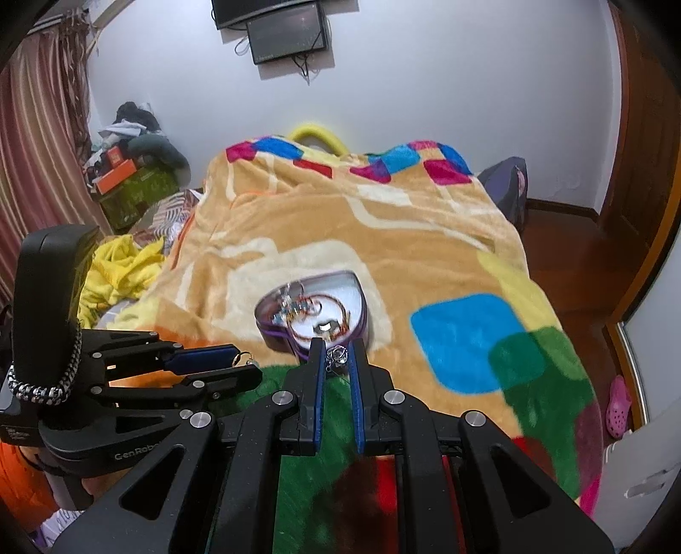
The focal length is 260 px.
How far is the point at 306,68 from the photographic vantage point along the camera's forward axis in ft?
3.410

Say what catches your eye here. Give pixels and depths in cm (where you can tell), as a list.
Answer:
- yellow cloth [124, 268]: 52.8 cm
- screen [289, 33]

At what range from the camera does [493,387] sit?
0.158 m

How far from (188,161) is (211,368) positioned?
1.847m

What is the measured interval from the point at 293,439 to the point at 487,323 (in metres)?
0.207

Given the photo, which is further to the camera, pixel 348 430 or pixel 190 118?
pixel 190 118

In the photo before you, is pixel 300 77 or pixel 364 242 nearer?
pixel 364 242

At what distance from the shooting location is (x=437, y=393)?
16.6 centimetres

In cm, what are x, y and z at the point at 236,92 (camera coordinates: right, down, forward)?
(-55.1, -109.8, 115.7)

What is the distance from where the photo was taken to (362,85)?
1080 millimetres

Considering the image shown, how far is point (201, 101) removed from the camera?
1190 millimetres

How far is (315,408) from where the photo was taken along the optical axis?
0.244ft

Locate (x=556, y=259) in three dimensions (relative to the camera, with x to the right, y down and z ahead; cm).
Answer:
(119.5, -11.9, 101.5)

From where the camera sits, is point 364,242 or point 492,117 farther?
point 492,117

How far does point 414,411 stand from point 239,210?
21.90 inches

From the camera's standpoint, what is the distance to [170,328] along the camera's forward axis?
0.787 feet

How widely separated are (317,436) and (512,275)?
0.923 feet

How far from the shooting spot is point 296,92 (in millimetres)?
1150
